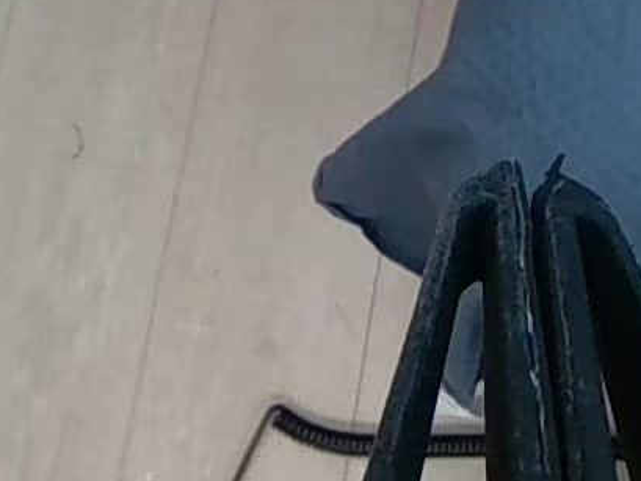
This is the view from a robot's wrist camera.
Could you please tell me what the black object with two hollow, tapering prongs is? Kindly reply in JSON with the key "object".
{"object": "gripper fingers"}
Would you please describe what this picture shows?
A black two-fingered gripper is held over a piece of blue-grey fabric lying on a pale, wood-look surface, with a thin black coiled item near the bottom.
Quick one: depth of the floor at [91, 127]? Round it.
1.11 m
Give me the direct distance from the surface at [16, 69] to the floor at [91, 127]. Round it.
0.12 m
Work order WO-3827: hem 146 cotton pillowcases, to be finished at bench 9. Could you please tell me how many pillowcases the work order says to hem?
The work order says to hem 146 cotton pillowcases.
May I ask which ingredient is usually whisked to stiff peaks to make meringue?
Egg whites
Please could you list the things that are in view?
In view are black gripper fingers, blue-grey fabric, a black coiled item and a pale plank surface.
